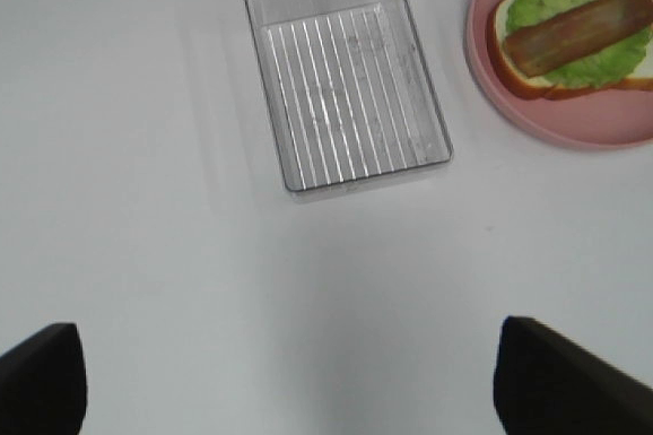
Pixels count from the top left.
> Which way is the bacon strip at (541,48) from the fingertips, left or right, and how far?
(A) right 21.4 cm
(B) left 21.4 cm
A
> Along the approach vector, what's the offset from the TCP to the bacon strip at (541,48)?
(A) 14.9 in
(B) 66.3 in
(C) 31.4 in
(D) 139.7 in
A
